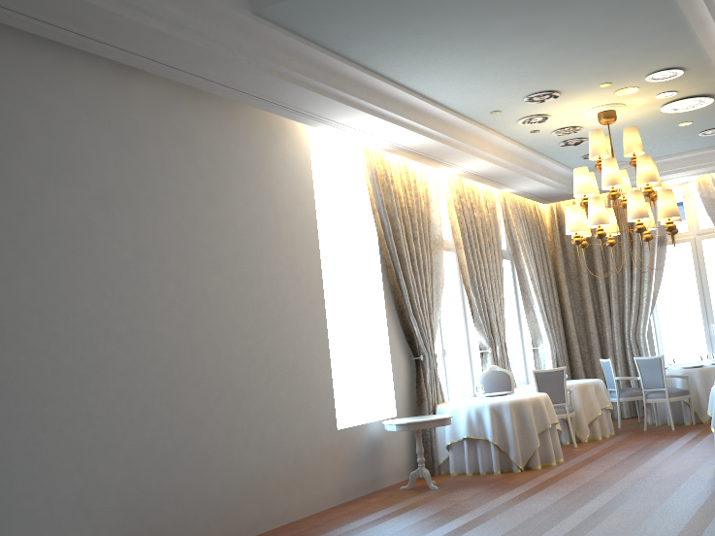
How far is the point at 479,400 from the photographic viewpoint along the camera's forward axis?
1078cm

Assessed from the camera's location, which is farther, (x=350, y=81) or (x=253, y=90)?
(x=350, y=81)

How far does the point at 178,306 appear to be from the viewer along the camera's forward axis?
24.6ft

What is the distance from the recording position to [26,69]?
21.1 ft

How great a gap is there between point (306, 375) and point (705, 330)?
9.08 metres

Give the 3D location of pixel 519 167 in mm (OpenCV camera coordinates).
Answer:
(2453, -1520, 12948)

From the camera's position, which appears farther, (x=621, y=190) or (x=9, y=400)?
(x=621, y=190)

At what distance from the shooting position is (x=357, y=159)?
1100cm

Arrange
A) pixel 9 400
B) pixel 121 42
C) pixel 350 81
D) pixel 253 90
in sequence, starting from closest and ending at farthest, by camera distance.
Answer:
pixel 9 400 → pixel 121 42 → pixel 253 90 → pixel 350 81

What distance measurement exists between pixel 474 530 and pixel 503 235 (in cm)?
886

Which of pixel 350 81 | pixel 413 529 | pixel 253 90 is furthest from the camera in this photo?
pixel 350 81

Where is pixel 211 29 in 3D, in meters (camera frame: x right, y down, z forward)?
(-1.16, -1.89, 6.78)

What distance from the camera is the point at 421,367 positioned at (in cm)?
1104

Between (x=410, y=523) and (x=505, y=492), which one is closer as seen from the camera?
(x=410, y=523)

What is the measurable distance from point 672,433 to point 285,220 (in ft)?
22.3

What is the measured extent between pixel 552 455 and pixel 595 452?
3.27 feet

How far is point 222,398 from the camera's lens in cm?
782

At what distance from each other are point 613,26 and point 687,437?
622cm

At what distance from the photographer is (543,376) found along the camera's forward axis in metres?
12.0

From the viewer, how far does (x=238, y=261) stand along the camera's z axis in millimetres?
8296

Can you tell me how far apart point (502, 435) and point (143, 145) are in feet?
18.1

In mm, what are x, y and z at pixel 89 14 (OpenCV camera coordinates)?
(-1882, -1783, 6016)

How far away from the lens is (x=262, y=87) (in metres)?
7.95
